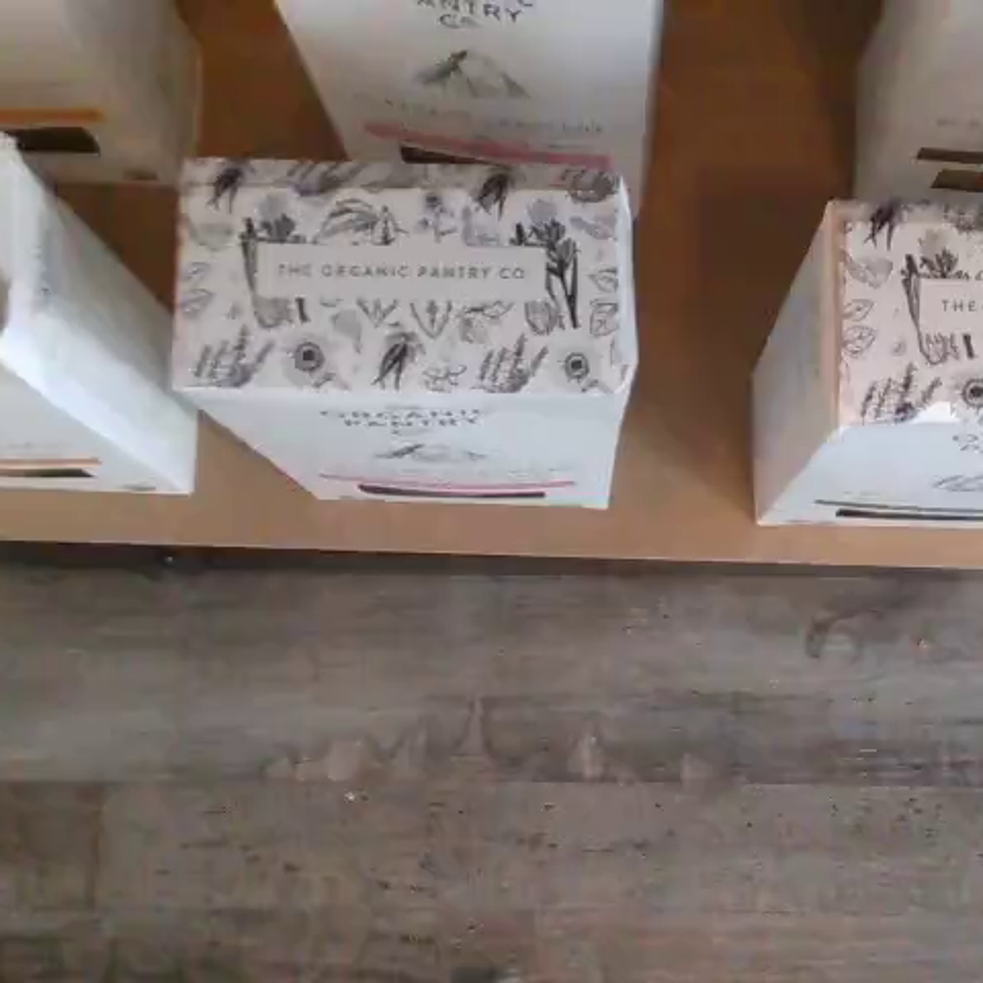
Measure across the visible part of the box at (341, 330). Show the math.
Real size ≈ 12.2 cm
Edge pixels: (177, 325), (636, 340)
Apparent size = √((636 − 177)² + (340 − 325)²) = 459 px
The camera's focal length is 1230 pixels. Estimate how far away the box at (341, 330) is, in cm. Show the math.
Depth = focal length × real size ÷ apparent size = 1230 × 12.2 ÷ 459 = 32.7 cm
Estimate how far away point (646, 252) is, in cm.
52.3
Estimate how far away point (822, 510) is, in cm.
46.1
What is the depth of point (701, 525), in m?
0.506
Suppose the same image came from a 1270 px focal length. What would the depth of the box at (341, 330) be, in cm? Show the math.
Depth = focal length × real size ÷ apparent size = 1270 × 12.2 ÷ 459 = 33.8 cm
